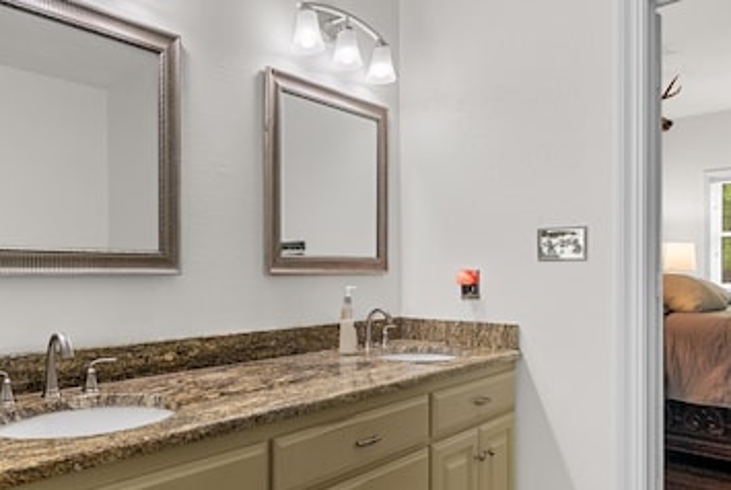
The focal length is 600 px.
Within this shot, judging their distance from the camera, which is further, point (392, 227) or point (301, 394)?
point (392, 227)

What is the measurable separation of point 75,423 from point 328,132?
1.56 meters

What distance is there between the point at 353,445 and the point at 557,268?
1236 mm

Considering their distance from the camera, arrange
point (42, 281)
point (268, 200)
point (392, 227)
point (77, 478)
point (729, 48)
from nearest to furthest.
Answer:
1. point (77, 478)
2. point (42, 281)
3. point (268, 200)
4. point (392, 227)
5. point (729, 48)

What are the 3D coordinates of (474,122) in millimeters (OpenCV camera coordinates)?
(446, -520, 2725)

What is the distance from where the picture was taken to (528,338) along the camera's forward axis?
2542 mm

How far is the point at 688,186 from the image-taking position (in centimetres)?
698

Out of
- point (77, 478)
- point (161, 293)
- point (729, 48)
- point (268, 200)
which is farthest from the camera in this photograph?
point (729, 48)

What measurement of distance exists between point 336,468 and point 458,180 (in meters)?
1.55

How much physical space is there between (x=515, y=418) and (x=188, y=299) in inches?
56.7

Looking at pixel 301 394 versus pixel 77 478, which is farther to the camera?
pixel 301 394

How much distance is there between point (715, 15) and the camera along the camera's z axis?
4158 millimetres

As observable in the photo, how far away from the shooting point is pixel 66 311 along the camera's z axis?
1579 millimetres

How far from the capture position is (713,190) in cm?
687

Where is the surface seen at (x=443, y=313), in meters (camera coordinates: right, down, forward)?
(0.33, 0.32, 2.78)

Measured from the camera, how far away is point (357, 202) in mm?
2677

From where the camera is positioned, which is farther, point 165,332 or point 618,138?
point 618,138

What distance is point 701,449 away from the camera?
375cm

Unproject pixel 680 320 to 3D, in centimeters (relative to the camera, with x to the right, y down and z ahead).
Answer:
(185, 47, 393)

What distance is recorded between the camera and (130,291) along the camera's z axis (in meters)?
1.75

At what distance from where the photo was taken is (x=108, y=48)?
172 cm

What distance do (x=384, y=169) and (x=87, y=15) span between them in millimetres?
1481

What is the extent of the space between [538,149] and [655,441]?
1182mm
